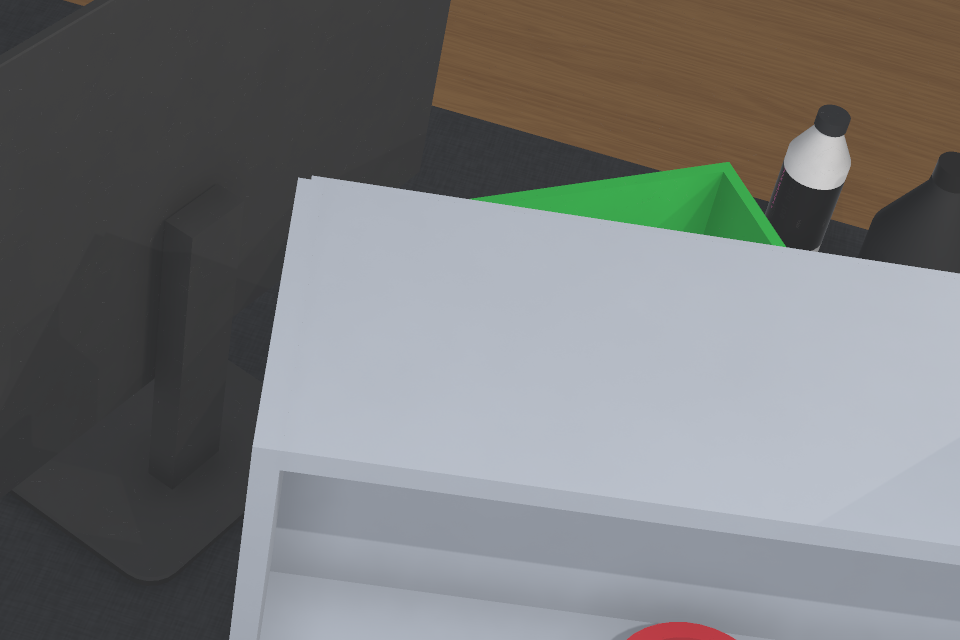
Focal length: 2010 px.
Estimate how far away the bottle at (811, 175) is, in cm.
182.2
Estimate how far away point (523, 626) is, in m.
1.16
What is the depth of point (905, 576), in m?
1.13
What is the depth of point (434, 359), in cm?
87.8
